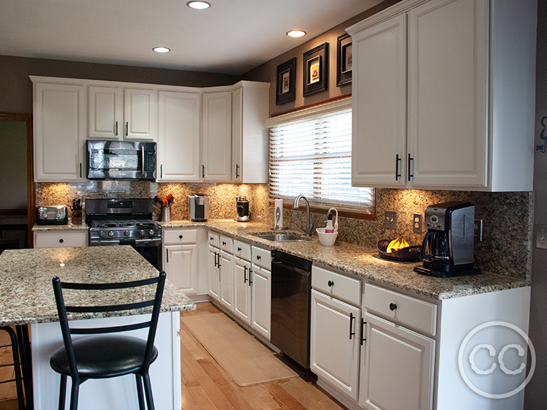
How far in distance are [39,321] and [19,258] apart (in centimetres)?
135

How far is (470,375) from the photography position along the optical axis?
2.17 metres

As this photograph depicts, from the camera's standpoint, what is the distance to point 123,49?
183 inches

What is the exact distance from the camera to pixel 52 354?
1.96 meters

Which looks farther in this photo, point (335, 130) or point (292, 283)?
point (335, 130)

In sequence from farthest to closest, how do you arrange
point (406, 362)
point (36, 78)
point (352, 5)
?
point (36, 78) > point (352, 5) > point (406, 362)

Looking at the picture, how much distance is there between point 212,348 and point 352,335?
60.3 inches

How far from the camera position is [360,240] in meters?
3.54

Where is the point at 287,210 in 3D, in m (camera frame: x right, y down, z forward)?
(0.14, 0.06, 4.60)

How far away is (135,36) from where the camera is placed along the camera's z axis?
4.19m

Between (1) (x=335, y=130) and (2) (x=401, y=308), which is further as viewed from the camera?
(1) (x=335, y=130)

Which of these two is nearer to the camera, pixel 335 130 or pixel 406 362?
pixel 406 362

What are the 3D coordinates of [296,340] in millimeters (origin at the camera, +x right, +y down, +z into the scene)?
(159, 933, 3248)

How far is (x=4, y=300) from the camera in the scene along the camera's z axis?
1.91m

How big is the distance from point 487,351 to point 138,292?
164cm

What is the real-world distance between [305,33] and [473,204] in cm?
228

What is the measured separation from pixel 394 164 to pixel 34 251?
7.85 ft

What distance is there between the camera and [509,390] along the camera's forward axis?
7.56 ft

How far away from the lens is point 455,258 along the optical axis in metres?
2.36

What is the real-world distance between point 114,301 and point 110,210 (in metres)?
3.57

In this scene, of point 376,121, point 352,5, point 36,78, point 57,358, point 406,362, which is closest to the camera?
point 57,358

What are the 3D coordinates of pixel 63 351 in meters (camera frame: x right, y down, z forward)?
(-0.82, 0.58, 1.85)

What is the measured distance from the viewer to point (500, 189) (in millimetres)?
2184
